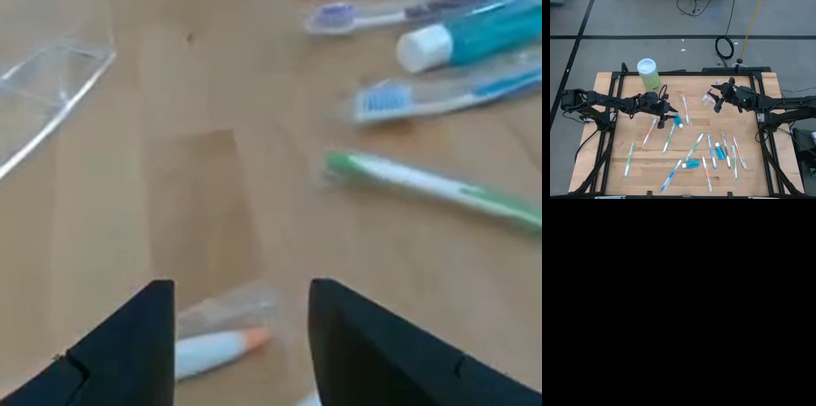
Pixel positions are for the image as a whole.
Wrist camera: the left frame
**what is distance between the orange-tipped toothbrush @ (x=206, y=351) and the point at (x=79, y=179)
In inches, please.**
Around 4.7 inches, point to point.

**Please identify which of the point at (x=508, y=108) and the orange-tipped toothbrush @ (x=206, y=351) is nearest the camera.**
the orange-tipped toothbrush @ (x=206, y=351)

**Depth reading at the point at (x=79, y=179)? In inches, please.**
Somewhere near 11.5 inches.

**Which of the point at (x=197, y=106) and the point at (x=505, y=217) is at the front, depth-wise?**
The point at (x=505, y=217) is in front.

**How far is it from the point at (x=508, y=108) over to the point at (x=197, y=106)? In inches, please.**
The distance is about 6.4 inches.

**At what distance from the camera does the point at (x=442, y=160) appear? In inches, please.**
I'd say 12.1 inches.

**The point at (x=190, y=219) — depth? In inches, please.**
Roughly 10.9 inches.

